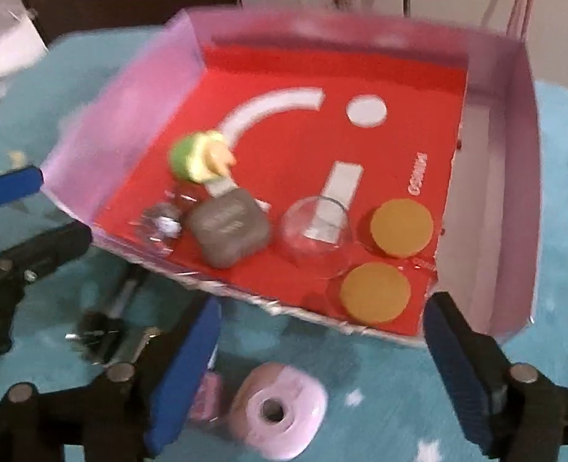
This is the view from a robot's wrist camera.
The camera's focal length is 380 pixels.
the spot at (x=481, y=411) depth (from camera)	2.6 inches.
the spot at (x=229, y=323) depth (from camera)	9.1 inches.
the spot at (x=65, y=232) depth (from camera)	6.0 inches.
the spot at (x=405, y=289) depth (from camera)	7.7 inches.
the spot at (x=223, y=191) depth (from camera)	11.1 inches.
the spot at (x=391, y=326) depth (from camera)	8.0 inches.
